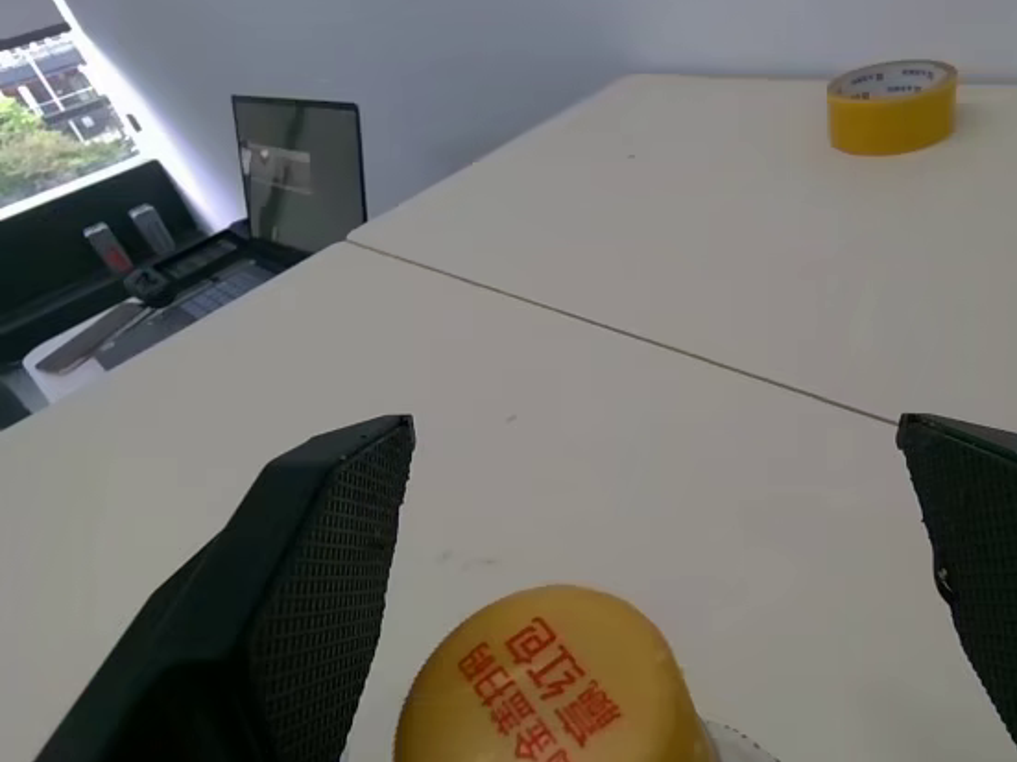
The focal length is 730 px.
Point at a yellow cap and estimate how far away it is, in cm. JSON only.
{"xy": [554, 700], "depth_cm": 7.5}
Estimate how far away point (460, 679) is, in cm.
7.7
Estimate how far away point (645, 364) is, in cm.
37.1
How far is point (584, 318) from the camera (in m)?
0.421
